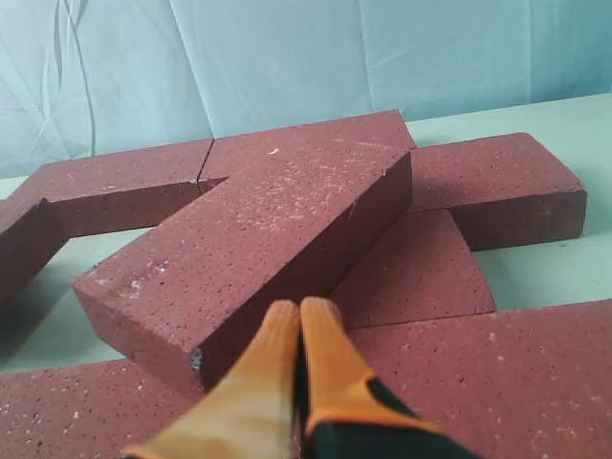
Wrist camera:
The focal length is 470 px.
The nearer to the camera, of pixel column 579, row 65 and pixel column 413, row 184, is pixel column 413, row 184.
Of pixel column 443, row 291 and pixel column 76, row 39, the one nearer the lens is pixel column 443, row 291.
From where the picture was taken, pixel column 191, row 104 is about 70.3 cm away.
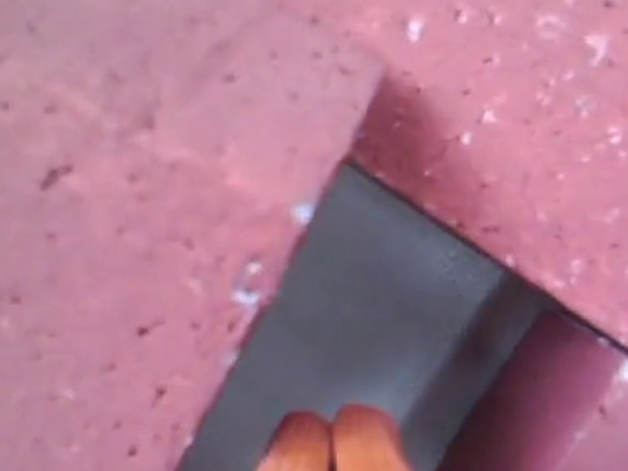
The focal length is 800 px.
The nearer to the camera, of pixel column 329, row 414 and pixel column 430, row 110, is pixel column 430, row 110.
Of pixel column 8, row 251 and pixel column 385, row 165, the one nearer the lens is pixel column 8, row 251.
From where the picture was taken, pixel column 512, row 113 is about 12.5 cm away.
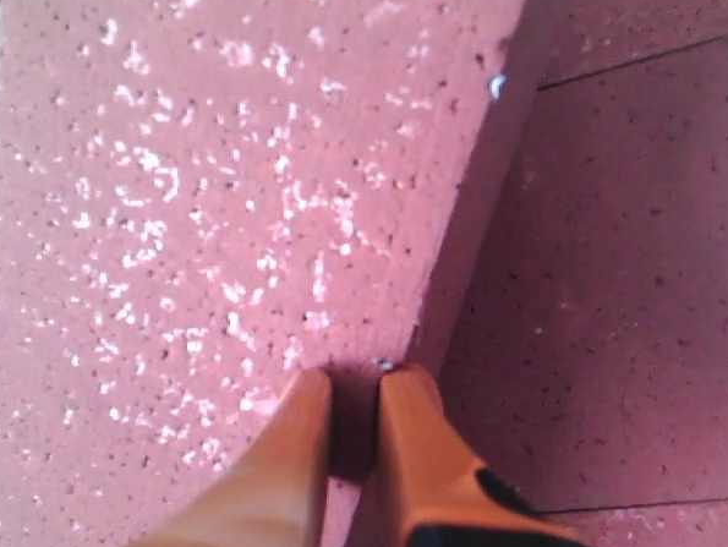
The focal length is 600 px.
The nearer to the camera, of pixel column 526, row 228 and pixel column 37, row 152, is pixel column 37, row 152.
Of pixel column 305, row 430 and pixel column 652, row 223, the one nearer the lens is pixel column 305, row 430.
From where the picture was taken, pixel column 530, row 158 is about 16.0 cm away.
